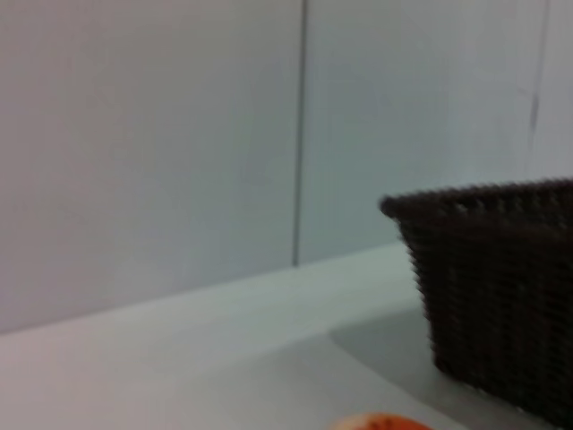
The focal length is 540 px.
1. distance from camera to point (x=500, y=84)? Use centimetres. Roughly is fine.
Roughly 70 cm.
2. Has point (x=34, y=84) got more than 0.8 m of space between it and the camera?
No.
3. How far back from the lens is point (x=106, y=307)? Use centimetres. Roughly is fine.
Roughly 47 cm.
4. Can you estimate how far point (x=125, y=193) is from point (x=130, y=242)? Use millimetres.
Roughly 43 mm.
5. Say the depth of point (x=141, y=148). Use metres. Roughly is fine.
Roughly 0.45 m.
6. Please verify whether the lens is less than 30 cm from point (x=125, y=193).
No.
